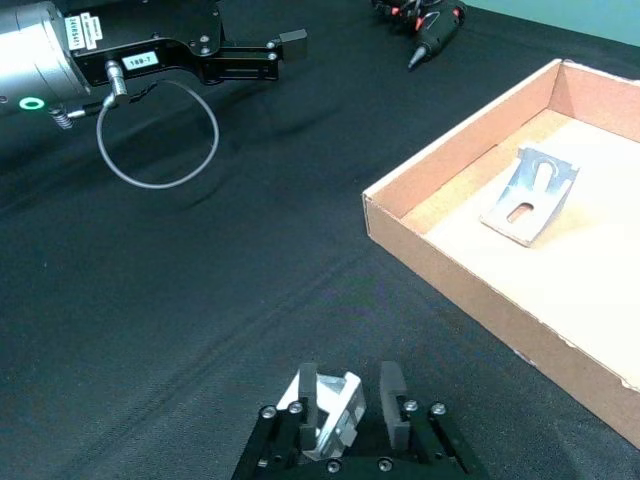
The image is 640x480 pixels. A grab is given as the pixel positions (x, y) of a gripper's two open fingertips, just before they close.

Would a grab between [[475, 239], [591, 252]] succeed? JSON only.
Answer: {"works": false, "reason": "slips"}

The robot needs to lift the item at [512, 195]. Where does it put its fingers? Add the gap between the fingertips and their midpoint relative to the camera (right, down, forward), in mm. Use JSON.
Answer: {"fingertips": [[492, 175], [576, 219]], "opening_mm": 58, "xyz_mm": [135, -29, 249]}

